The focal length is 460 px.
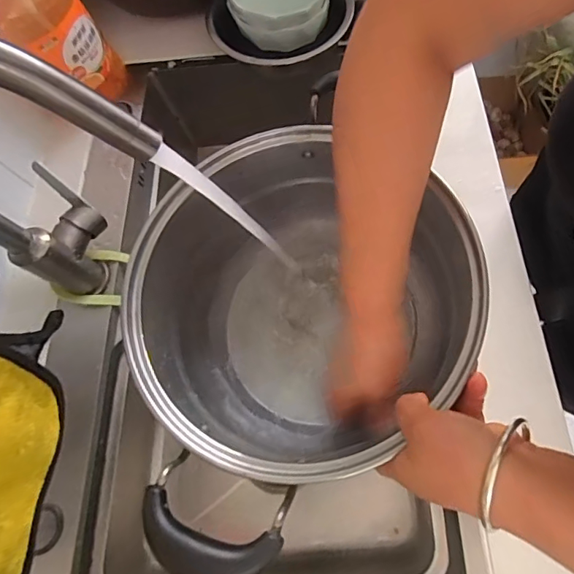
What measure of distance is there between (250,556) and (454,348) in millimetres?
246

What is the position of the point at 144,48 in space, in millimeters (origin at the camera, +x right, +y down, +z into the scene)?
(-251, -421, 781)

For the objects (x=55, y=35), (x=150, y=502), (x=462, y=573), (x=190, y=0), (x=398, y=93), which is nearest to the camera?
(x=398, y=93)

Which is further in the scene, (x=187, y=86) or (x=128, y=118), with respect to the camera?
(x=187, y=86)

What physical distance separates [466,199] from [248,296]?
0.290 metres

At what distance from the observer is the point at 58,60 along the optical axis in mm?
552

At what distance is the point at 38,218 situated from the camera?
2.090 ft

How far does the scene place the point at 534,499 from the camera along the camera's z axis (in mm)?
279

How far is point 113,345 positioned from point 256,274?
179mm

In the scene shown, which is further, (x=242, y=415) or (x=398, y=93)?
(x=242, y=415)

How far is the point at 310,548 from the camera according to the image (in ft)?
1.811

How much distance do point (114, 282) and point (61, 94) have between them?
0.362 metres

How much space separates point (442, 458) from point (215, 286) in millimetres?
315

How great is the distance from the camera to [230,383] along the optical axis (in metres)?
0.527

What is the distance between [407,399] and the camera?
1.134ft

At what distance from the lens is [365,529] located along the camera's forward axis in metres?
0.556

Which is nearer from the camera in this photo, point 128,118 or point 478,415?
point 128,118

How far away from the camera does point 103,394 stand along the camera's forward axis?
1.859ft

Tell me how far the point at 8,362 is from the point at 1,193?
0.346 metres

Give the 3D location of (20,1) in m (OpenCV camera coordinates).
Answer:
(-0.306, -0.329, 0.514)

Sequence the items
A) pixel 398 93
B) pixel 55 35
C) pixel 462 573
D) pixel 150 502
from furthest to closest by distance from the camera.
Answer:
pixel 55 35 > pixel 462 573 > pixel 150 502 > pixel 398 93

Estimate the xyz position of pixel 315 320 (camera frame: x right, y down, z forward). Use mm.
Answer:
(34, 32, 537)

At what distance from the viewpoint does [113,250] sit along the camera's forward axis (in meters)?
0.593
